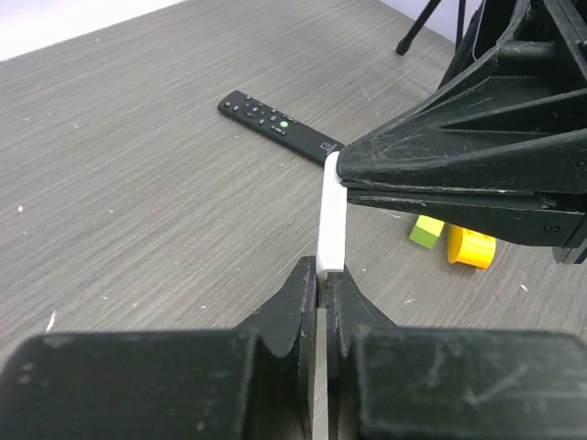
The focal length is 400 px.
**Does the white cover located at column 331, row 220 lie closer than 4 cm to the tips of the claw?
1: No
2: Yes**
2

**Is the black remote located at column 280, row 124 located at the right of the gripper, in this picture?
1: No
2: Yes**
1

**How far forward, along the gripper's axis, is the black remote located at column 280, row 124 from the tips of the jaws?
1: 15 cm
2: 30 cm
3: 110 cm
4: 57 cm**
2

